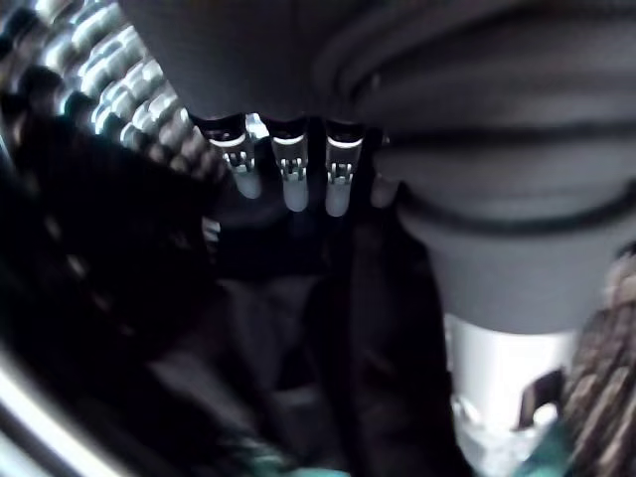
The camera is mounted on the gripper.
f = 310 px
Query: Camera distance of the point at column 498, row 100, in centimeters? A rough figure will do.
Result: 5cm
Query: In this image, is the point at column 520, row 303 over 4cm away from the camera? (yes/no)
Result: yes
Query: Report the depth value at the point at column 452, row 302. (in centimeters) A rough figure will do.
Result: 7cm
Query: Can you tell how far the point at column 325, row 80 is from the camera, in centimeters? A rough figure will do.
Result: 7cm
